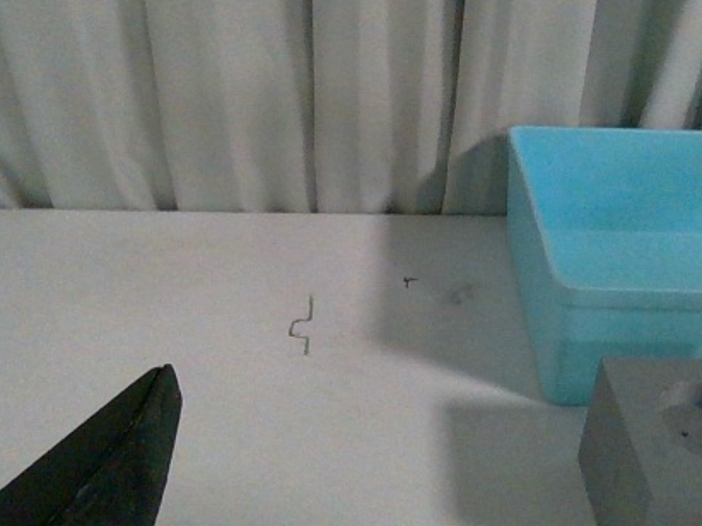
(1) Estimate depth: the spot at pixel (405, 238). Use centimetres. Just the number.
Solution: 62.4
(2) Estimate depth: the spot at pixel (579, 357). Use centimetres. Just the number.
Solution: 41.7
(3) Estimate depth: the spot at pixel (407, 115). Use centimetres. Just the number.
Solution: 59.1
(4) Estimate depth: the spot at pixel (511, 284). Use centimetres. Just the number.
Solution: 56.1
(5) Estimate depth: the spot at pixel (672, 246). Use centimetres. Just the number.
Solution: 60.3
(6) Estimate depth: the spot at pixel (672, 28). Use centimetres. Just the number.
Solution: 53.7
